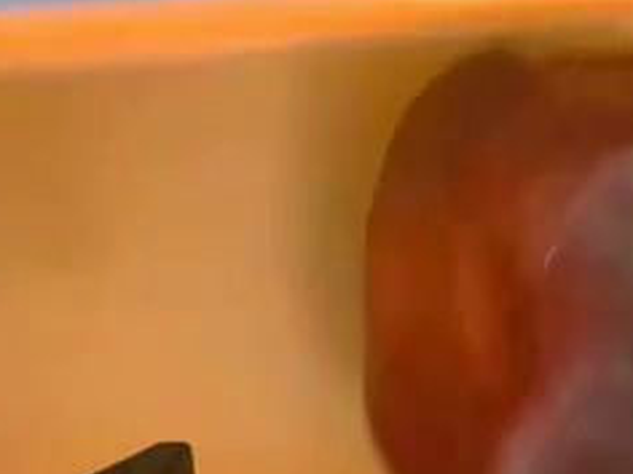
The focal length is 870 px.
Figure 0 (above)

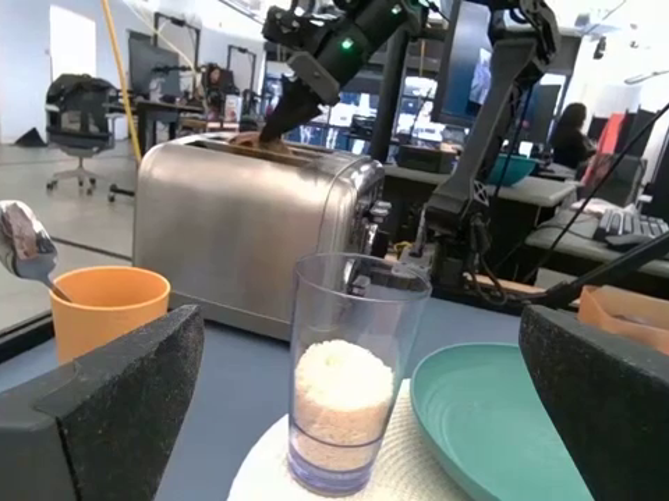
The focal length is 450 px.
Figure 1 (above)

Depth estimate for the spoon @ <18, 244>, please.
278 mm

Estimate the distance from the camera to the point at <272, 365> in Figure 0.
154 mm

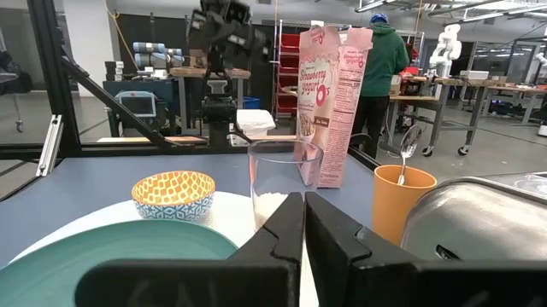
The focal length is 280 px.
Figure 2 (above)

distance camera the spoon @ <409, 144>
396 mm

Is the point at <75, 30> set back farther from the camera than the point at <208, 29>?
yes

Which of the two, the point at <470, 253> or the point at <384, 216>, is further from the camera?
the point at <384, 216>

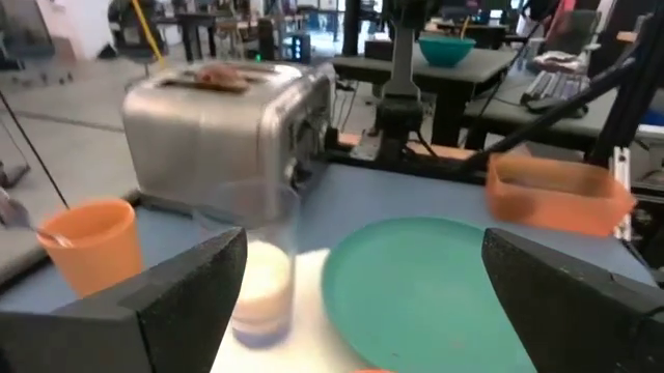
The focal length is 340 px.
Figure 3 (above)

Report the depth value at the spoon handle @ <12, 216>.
295 mm

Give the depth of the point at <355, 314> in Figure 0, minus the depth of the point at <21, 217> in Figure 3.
-146 mm

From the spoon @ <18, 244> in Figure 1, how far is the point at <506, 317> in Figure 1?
628 mm

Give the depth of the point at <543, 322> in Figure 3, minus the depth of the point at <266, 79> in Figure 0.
-60 mm

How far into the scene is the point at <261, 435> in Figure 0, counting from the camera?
157 mm

